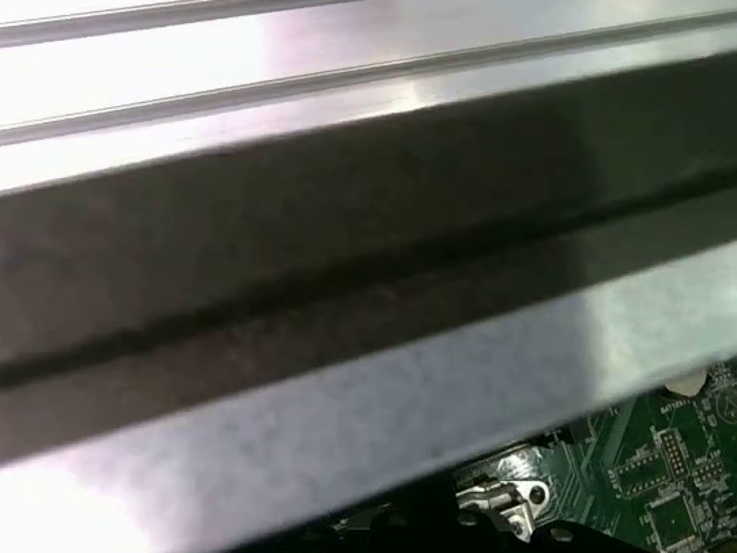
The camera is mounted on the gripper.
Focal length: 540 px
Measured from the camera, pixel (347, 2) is 9 in away.
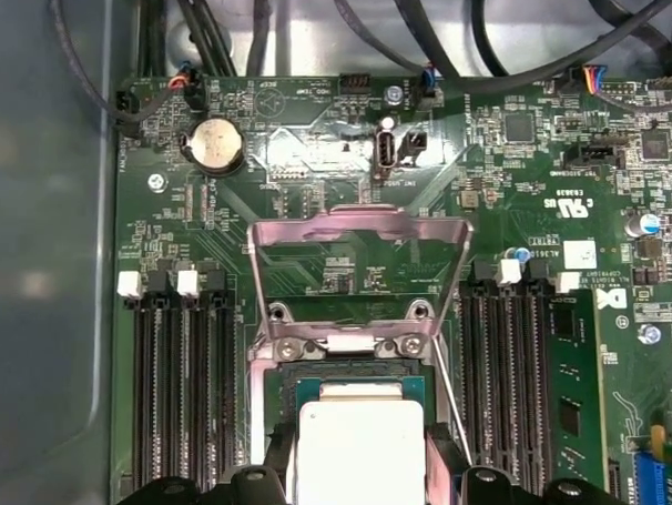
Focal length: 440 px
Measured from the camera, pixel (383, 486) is 6 in away.
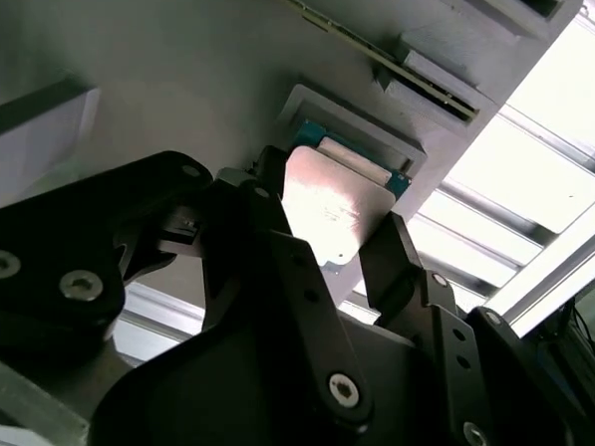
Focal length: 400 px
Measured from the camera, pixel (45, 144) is 5 in away.
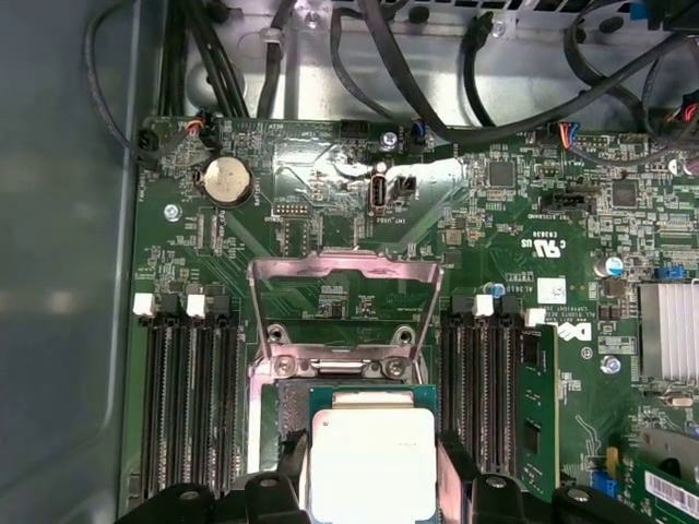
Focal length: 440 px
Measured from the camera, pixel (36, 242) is 5 in away.
